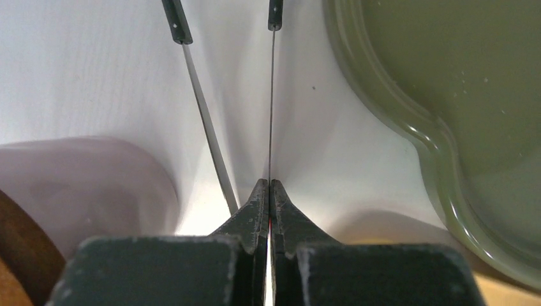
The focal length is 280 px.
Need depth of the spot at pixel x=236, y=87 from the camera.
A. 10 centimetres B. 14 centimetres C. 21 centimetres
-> B. 14 centimetres
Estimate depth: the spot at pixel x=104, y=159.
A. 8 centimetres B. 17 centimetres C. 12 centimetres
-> C. 12 centimetres
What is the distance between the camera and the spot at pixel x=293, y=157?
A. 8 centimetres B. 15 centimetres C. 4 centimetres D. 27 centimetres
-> B. 15 centimetres
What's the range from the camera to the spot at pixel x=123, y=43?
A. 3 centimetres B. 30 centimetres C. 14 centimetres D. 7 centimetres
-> C. 14 centimetres
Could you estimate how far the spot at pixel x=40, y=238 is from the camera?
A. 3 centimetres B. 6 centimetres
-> B. 6 centimetres
